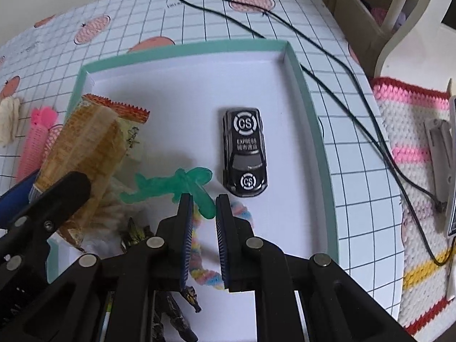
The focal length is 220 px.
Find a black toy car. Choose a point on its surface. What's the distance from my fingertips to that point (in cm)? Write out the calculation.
Where the fingertips would meet: at (203, 203), depth ≈ 12.9 cm
Black toy car: at (244, 152), depth ≈ 15.9 cm
Forward = object depth − fingertip depth = 15.9 − 12.9 = 3.0 cm
Right of the fingertips ≈ 3.0 cm
Down from the fingertips ≈ -2.9 cm
Total distance = √(forward² + right² + down²) = √(3.0² + 3.0² + (-2.9)²) = 5.1 cm
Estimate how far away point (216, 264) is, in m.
0.154
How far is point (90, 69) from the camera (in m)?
0.223
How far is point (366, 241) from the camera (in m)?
0.143
